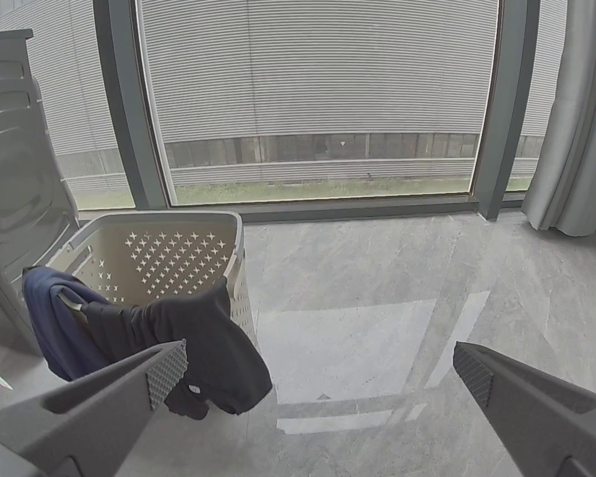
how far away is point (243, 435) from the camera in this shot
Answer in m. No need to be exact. About 0.55 m.
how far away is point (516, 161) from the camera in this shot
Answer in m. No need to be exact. About 1.11 m.
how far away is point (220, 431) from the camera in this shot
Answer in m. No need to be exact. About 0.55 m.
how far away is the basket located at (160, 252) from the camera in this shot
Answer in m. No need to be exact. About 0.66 m.
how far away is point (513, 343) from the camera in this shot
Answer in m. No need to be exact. About 0.66 m.
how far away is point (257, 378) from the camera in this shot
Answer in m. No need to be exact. About 0.47 m.
